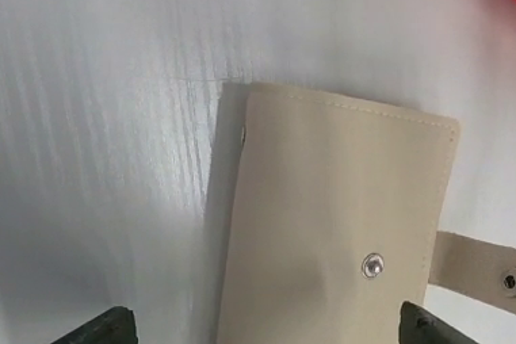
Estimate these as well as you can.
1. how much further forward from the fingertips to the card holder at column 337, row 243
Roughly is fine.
28mm
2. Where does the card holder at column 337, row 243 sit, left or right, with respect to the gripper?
right
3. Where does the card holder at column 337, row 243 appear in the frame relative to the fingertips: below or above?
above
